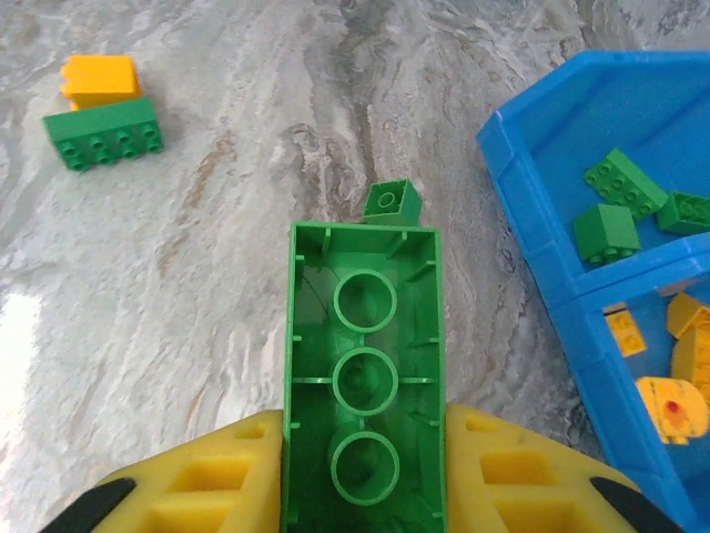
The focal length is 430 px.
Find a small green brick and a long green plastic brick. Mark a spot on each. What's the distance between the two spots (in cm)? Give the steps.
Small green brick: pixel (622, 183), depth ~ 37.3 cm
Long green plastic brick: pixel (366, 338), depth ~ 9.6 cm
Difference in the image plane ~ 24.6 cm
Depth difference = 37.3 - 9.6 = 27.7 cm
Straight-line distance = sqrt(difference in the image plane**2 + depth difference**2) = sqrt(24.6**2 + 27.7**2) = 37.0 cm
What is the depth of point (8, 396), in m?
0.233
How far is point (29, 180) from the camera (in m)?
0.279
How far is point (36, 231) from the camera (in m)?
0.268
